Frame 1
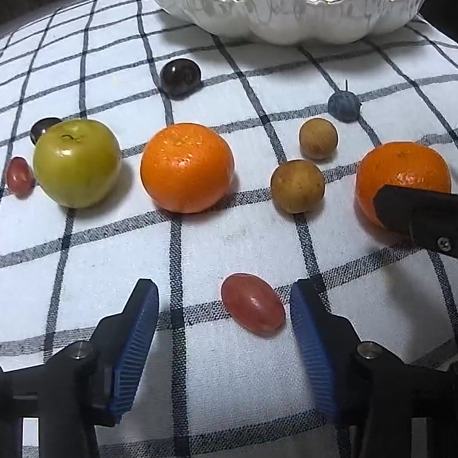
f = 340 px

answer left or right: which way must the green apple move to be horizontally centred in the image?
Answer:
right
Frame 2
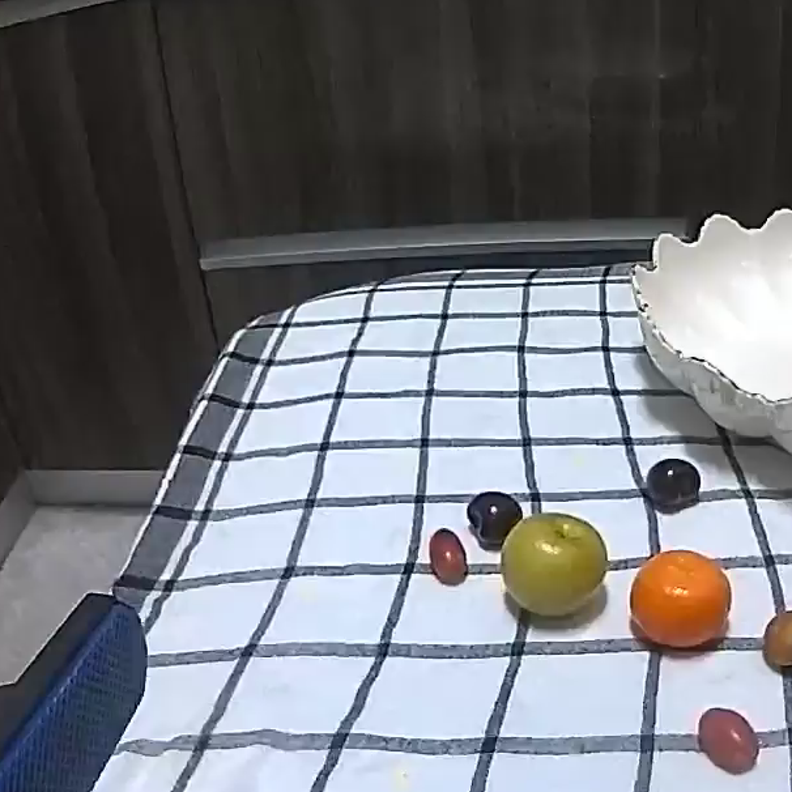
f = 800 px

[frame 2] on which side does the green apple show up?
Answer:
right
